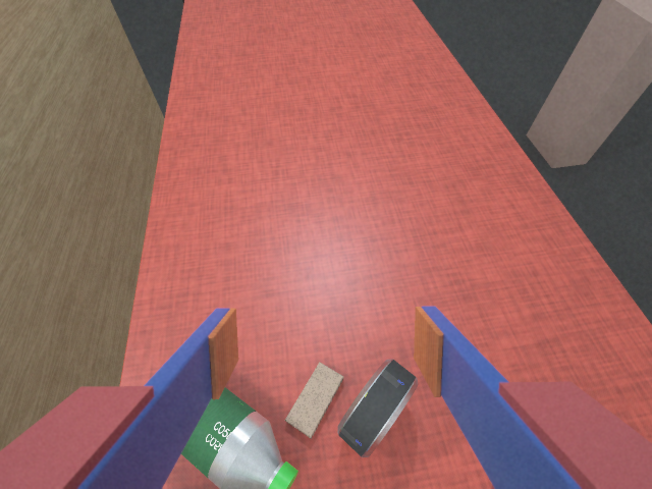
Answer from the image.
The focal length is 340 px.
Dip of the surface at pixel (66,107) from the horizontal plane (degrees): 90°
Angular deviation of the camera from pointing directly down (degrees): 35°
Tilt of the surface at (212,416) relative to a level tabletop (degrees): 14°
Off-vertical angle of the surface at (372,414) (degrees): 67°
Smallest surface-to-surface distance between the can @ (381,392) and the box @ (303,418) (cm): 2.1 centimeters
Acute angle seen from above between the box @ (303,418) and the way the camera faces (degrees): 32°
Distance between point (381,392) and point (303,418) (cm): 10.1 centimeters
